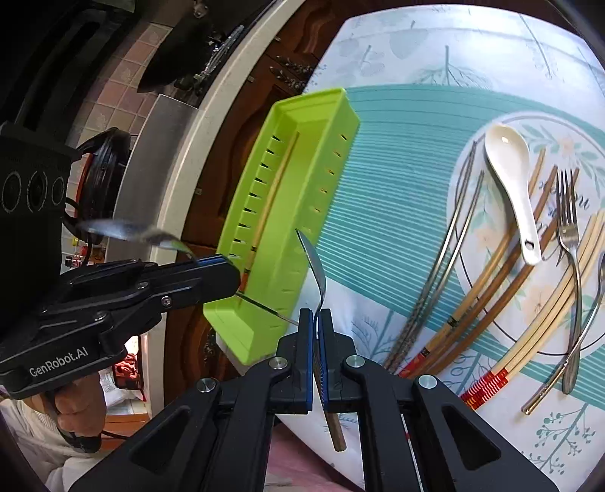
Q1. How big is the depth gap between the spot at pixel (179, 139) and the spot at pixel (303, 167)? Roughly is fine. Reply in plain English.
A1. Along the optical axis, the spot at pixel (179, 139) is offset behind the spot at pixel (303, 167) by 7 cm.

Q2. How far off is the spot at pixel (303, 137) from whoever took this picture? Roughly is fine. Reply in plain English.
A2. The spot at pixel (303, 137) lies at roughly 27 cm from the camera.

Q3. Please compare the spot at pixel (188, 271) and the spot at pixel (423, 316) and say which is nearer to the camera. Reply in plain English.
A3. Of the spot at pixel (188, 271) and the spot at pixel (423, 316), the one in front from the camera's view is the spot at pixel (188, 271).

